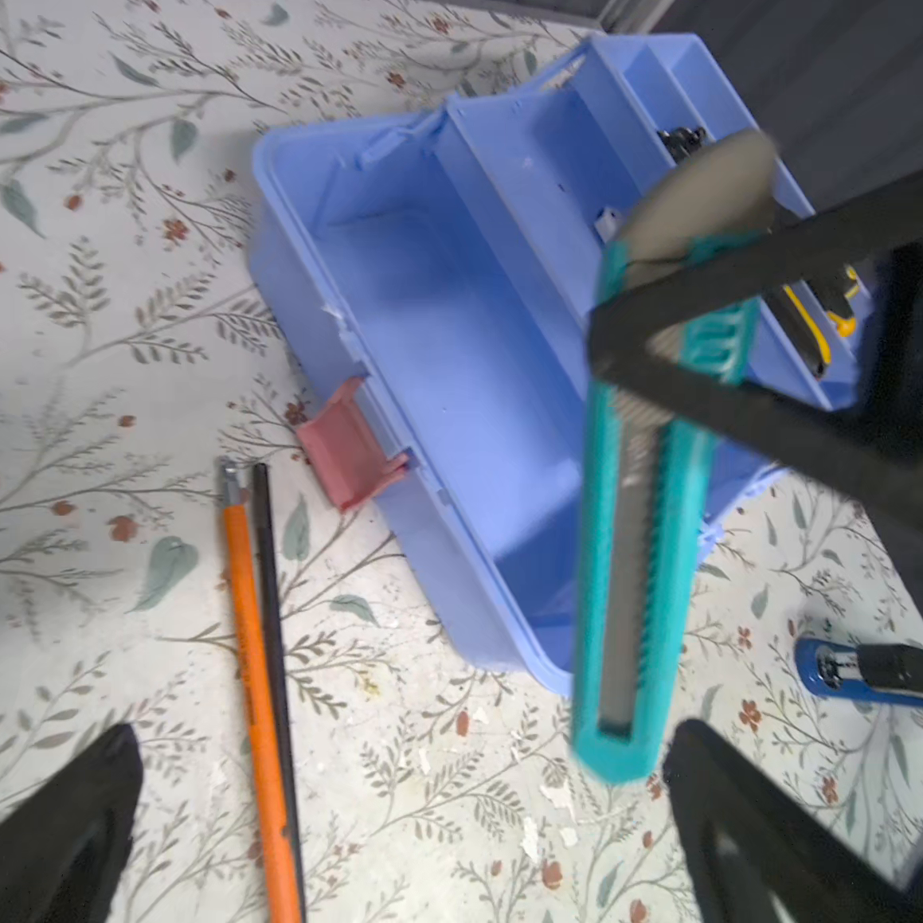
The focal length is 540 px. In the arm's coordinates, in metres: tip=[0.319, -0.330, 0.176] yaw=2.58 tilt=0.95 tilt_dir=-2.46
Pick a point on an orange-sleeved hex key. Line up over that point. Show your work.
Orange-sleeved hex key: at (254, 670)
Going straight down, the gripper lands at: (248, 723)
Error right in the image ≈ 0.001 m
Error up in the image ≈ 0.019 m
Image right, in the arm's axes = (cos(yaw), sin(yaw)) = (cos(2.58), sin(2.58)) = (-0.846, 0.533)
Image up, in the arm's axes = (-sin(yaw), cos(yaw)) = (-0.533, -0.846)
Move = error right · image right + error up · image up = 0.001 · (-0.846, 0.533) + 0.019 · (-0.533, -0.846) = (-0.011, -0.016) m
Goal = tip + move = (0.319, -0.330) + (-0.011, -0.016) = (0.308, -0.346) m
Length of the move = √((-0.011)² + (-0.016)²) = 0.019 m
Already lined up (within 0.02 m)? 0.019 < 0.02, so yes
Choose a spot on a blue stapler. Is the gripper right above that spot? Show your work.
Blue stapler: at (879, 670)
Going straight down, the gripper lands at: (248, 723)
Error right in the image ≈ 0.395 m
Error up in the image ≈ 0.020 m
Image right, in the arm's axes = (cos(yaw), sin(yaw)) = (cos(2.58), sin(2.58)) = (-0.846, 0.533)
Image up, in the arm's axes = (-sin(yaw), cos(yaw)) = (-0.533, -0.846)
Move = error right · image right + error up · image up = 0.395 · (-0.846, 0.533) + 0.020 · (-0.533, -0.846) = (-0.345, 0.194) m
Goal = tip + move = (0.319, -0.330) + (-0.345, 0.194) = (-0.026, -0.136) m
Length of the move = √((-0.345)² + 0.194²) = 0.396 m
Lined up (within 0.02 m)? 0.396 ≥ 0.02, so no
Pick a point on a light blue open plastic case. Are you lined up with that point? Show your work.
Light blue open plastic case: at (433, 339)
Going straight down, the gripper lands at: (248, 723)
Error right in the image ≈ 0.093 m
Error up in the image ≈ 0.200 m
Image right, in the arm's axes = (cos(yaw), sin(yaw)) = (cos(2.58), sin(2.58)) = (-0.846, 0.533)
Image up, in the arm's axes = (-sin(yaw), cos(yaw)) = (-0.533, -0.846)
Move = error right · image right + error up · image up = 0.093 · (-0.846, 0.533) + 0.200 · (-0.533, -0.846) = (-0.185, -0.120) m
Goal = tip + move = (0.319, -0.330) + (-0.185, -0.120) = (0.134, -0.450) m
Length of the move = √((-0.185)² + (-0.120)²) = 0.221 m
Lined up (within 0.02 m)? 0.221 ≥ 0.02, so no
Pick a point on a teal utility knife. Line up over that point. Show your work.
Teal utility knife: at (632, 546)
Going straight down, the gripper lands at: (248, 723)
Error right in the image ≈ 0.067 m
Error up in the image ≈ 0.042 m
Image right, in the arm's axes = (cos(yaw), sin(yaw)) = (cos(2.58), sin(2.58)) = (-0.846, 0.533)
Image up, in the arm's axes = (-sin(yaw), cos(yaw)) = (-0.533, -0.846)
Move = error right · image right + error up · image up = 0.067 · (-0.846, 0.533) + 0.042 · (-0.533, -0.846) = (-0.079, 0.000) m
Goal = tip + move = (0.319, -0.330) + (-0.079, 0.000) = (0.240, -0.330) m
Length of the move = √((-0.079)² + 0.000²) = 0.079 m
Already lined up (within 0.02 m)? 0.079 ≥ 0.02, so no
